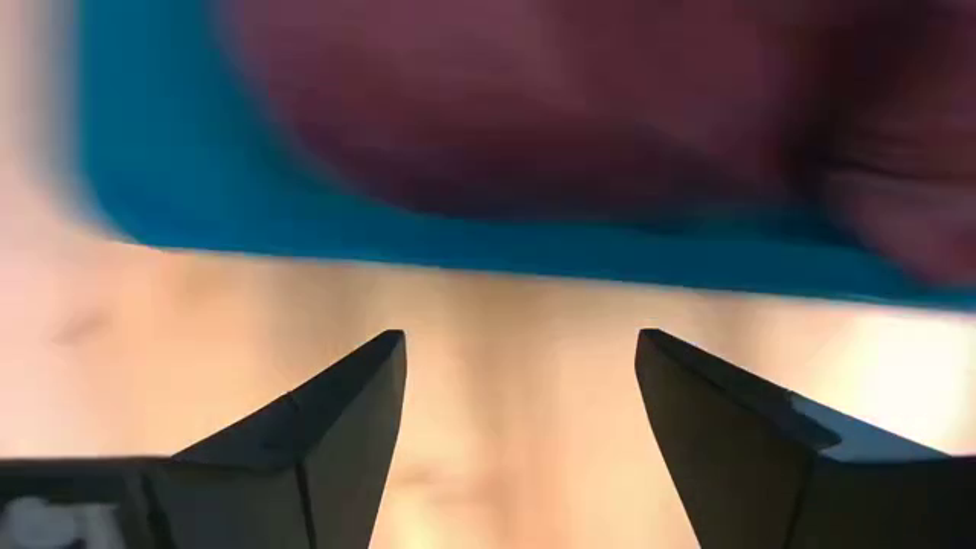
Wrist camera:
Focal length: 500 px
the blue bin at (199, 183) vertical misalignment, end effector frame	Up 1.1 inches.
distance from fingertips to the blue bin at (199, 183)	4.8 inches.
